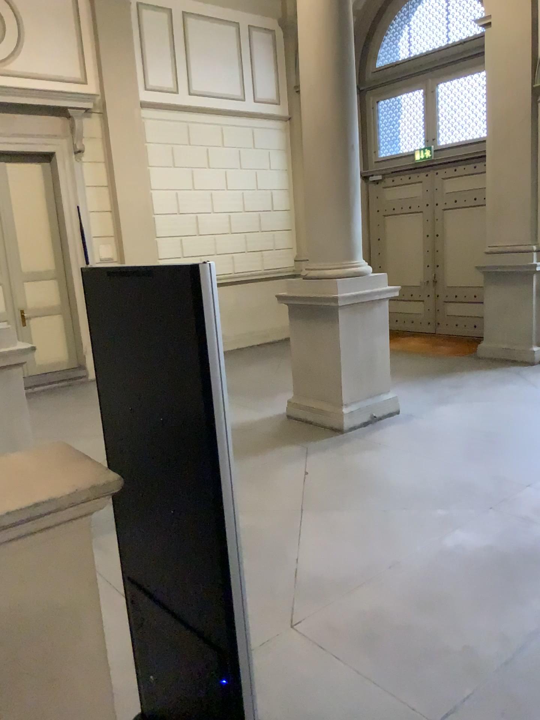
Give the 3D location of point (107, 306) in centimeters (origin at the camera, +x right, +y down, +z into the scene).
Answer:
(-53, -17, 194)

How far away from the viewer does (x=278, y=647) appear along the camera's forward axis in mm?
2773

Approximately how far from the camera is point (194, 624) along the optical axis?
6.13ft

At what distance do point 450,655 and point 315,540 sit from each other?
3.95 feet

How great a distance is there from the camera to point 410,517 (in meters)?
3.91

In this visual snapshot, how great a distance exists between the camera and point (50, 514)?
1.46 meters

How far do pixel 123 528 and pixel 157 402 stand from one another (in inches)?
24.2

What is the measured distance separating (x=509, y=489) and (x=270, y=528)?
1.72 meters

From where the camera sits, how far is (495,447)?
16.3 ft

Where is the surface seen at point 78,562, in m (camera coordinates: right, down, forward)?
(-0.50, 0.53, 1.56)

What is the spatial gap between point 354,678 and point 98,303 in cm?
189

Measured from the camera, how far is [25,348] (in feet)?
12.8

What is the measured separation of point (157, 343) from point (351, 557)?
7.50 feet

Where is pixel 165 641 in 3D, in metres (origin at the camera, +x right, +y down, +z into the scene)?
(-0.36, 0.97, 2.05)

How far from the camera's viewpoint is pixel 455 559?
3.39 meters

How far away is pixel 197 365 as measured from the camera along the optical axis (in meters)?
1.57

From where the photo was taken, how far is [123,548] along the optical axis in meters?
2.17
